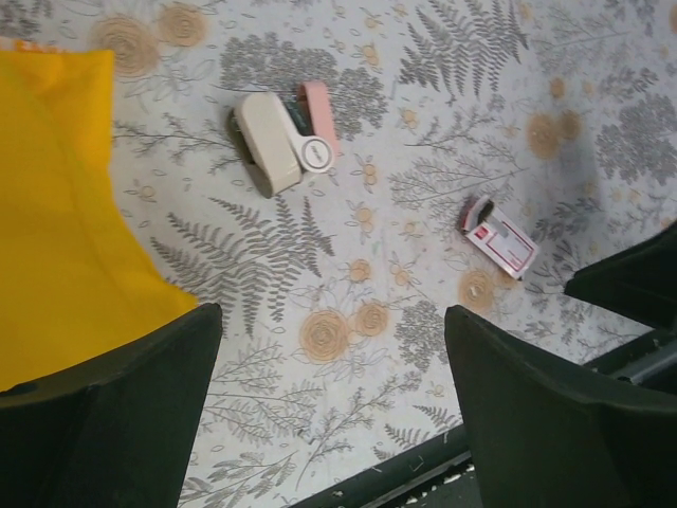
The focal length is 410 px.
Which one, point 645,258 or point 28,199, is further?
point 645,258

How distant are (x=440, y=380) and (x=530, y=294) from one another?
0.412 ft

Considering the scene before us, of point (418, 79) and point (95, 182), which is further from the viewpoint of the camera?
point (418, 79)

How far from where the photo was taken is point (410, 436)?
34.0cm

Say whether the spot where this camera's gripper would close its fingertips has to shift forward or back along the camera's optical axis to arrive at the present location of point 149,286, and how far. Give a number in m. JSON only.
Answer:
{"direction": "forward", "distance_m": 0.042}

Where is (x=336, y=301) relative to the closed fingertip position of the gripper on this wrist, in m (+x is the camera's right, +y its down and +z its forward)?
(0.001, 0.013, 0.167)

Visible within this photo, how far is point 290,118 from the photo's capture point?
0.28 metres

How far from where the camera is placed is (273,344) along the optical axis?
297 mm

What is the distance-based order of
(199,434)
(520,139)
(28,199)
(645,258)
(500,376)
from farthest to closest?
(520,139)
(645,258)
(199,434)
(28,199)
(500,376)

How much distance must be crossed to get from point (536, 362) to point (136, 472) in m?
0.09

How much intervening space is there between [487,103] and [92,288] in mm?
349

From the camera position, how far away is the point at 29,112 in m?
0.19

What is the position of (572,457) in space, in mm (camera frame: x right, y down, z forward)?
(39, 33, 68)

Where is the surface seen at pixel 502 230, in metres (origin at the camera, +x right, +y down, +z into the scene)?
(0.143, -0.026, 0.361)

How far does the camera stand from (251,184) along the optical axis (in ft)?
0.96

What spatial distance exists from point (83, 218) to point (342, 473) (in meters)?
0.26

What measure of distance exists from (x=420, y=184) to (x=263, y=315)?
0.552 ft

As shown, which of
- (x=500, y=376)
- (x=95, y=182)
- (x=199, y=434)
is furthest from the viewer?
(x=199, y=434)

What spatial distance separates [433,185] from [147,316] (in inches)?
9.83

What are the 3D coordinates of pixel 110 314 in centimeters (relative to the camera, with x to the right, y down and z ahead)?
(-10.5, 2.5, 18.6)

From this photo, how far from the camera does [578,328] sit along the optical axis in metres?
0.42

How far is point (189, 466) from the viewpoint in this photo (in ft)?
0.90

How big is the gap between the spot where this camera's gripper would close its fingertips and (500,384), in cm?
6.7

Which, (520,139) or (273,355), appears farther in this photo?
(520,139)

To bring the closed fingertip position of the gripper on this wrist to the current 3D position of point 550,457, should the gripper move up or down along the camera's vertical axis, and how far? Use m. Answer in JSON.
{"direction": "down", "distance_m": 0.018}

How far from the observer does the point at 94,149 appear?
234 mm

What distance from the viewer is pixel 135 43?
0.868 ft
